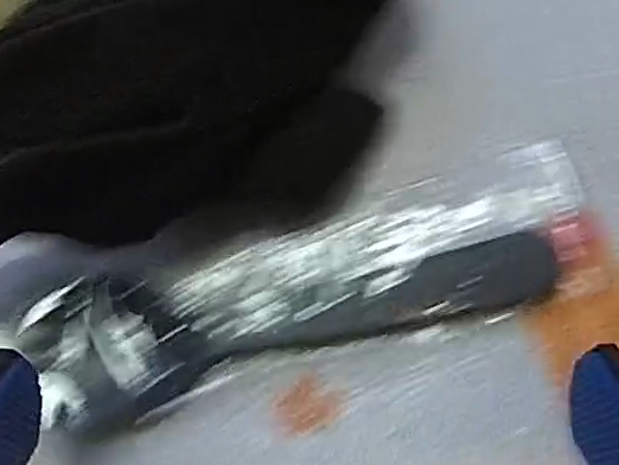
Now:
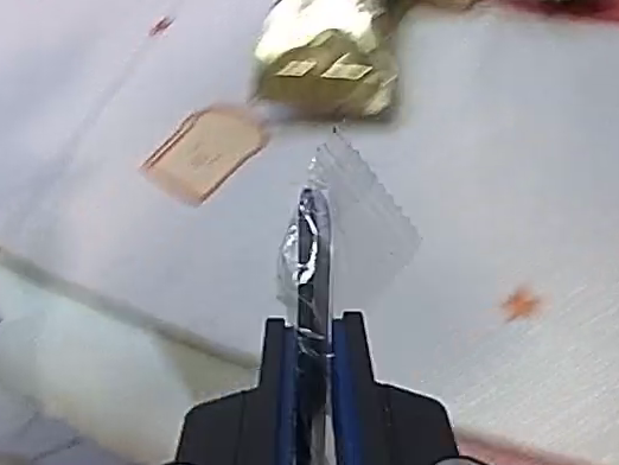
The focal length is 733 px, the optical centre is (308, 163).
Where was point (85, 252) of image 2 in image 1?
out of view
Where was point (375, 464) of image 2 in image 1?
on the gripper
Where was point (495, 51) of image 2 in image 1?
out of view
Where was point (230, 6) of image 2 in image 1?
out of view
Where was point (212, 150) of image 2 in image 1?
out of view
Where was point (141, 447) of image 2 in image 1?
out of view
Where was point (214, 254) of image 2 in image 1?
out of view
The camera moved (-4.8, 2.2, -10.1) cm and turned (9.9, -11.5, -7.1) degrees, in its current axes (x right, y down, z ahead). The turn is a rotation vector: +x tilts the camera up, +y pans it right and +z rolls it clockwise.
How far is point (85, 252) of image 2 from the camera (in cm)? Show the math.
Match in image 1: out of view, so can't triangulate
Depth by eye ≈ 27.6 cm
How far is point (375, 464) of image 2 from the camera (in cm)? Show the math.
Match in image 1: it moves with the camera, so can't triangulate
Depth by eye ≈ 8.3 cm
